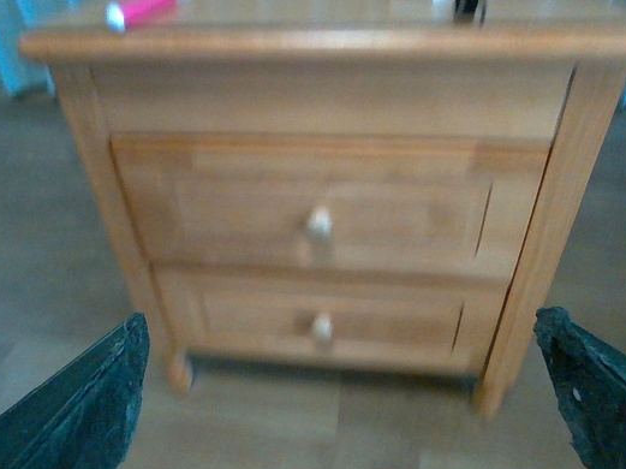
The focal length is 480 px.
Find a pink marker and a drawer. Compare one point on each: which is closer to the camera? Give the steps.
Pink marker: at (132, 12), depth ≈ 38.2 cm
Drawer: at (362, 206), depth ≈ 43.7 cm
Comparison: 38.2 < 43.7
Closer: pink marker
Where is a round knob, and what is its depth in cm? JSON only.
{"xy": [319, 223], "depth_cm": 44.3}
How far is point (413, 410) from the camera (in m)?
0.64
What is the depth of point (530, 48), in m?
0.33
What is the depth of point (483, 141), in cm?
38.6
